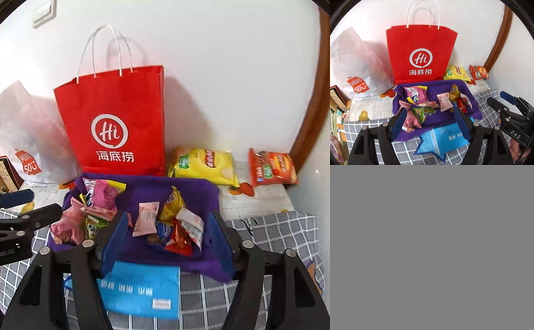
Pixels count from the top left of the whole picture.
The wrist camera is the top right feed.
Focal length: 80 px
The longest visible dimension of the yellow packet located at 454,93 is 77 mm.
The nearer to the camera, of the blue pouch located at 444,137 and the pink packet located at 415,93, is the blue pouch.
